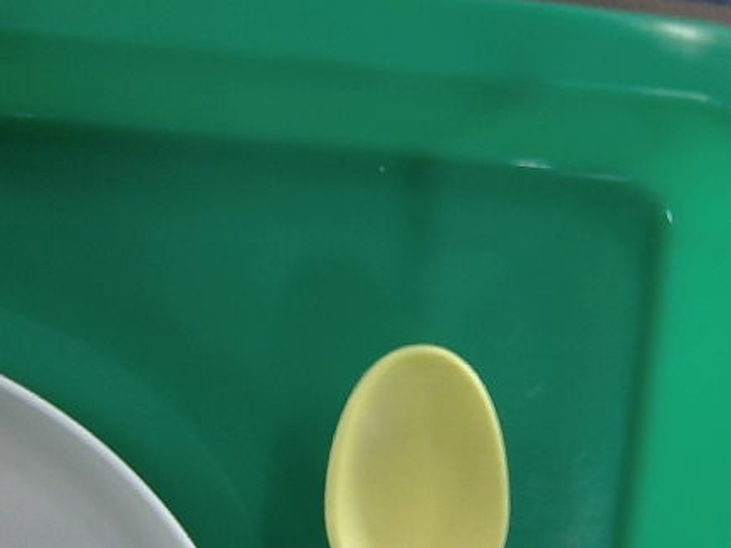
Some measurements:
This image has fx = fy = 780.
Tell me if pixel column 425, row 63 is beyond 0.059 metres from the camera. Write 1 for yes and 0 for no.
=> 1
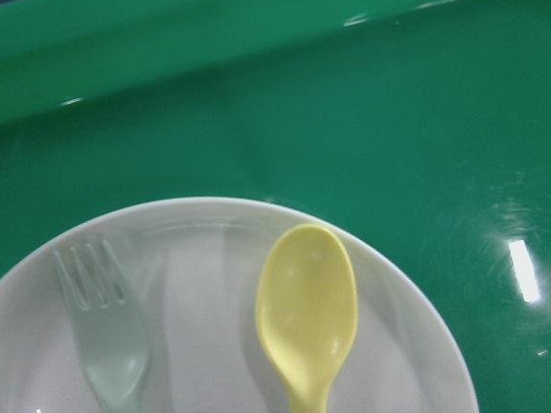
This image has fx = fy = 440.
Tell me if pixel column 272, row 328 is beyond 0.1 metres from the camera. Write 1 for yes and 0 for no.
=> 1
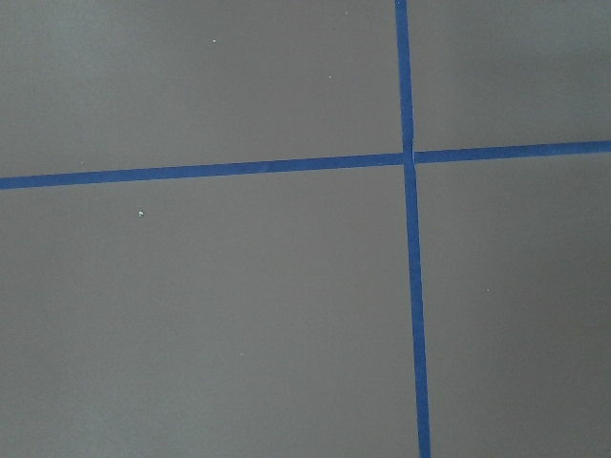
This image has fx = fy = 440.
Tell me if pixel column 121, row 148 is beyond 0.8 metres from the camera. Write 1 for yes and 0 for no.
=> 0
